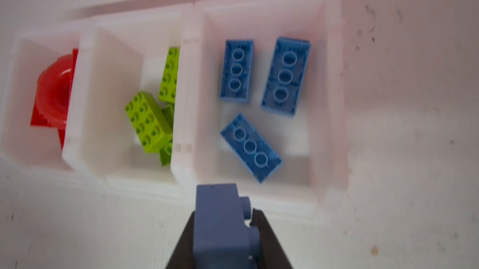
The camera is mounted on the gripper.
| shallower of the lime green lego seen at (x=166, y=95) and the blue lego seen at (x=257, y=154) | blue lego |
